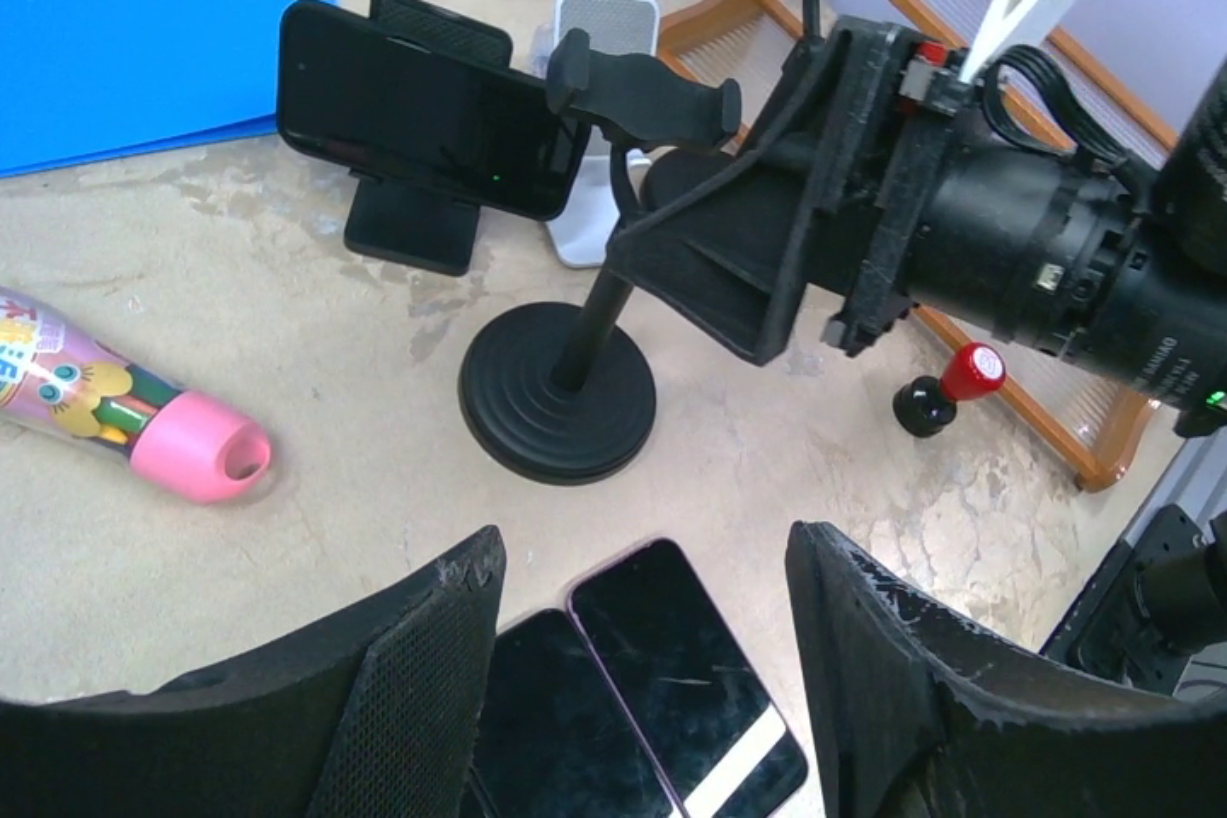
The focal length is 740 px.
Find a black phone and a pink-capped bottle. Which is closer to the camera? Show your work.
Black phone: pixel (559, 759), depth ~ 33.2 cm
Pink-capped bottle: pixel (48, 375), depth ~ 28.8 cm
Depths: 28.8 < 33.2
Closer to the camera: pink-capped bottle
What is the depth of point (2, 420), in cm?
31.1
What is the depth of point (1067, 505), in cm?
55.3
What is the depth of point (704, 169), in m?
0.53
